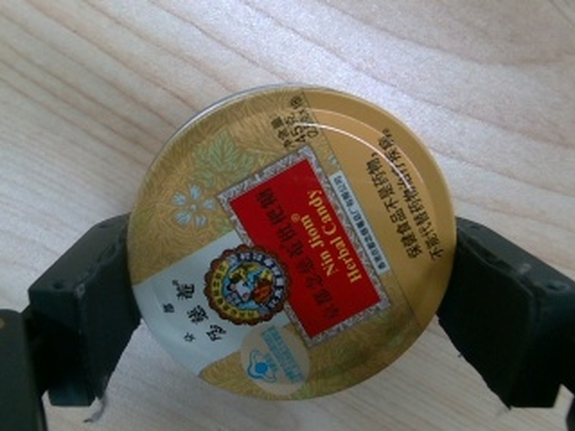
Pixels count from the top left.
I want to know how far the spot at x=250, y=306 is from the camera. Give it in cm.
7.7 cm

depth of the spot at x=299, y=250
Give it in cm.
7.5 cm

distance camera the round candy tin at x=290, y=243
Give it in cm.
7.5 cm

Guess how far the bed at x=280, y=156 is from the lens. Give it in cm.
There isn't a bed in this view.

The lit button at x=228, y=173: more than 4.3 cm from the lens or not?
I can't find the lit button in this picture.

